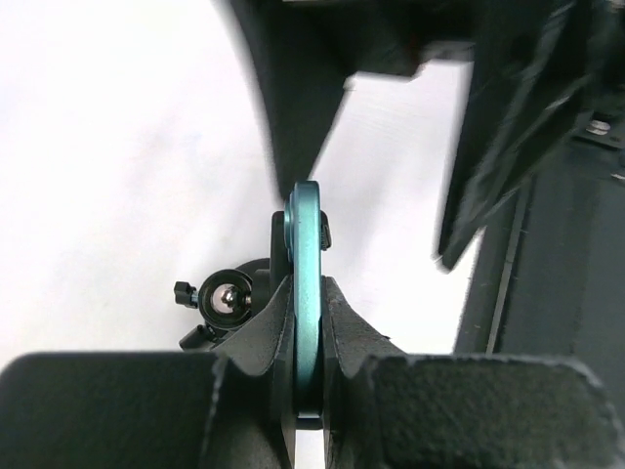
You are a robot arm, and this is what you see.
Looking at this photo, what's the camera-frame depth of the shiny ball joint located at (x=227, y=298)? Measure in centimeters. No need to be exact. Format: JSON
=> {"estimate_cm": 17}
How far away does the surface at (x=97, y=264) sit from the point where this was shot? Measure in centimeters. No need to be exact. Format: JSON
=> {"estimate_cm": 35}
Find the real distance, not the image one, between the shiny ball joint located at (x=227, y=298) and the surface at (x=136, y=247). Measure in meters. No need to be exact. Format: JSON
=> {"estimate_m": 0.23}
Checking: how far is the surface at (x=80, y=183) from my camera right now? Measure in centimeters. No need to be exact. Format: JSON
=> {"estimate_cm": 37}
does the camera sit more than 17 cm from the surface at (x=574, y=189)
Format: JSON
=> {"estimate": true}
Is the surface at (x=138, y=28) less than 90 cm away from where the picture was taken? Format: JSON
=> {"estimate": true}
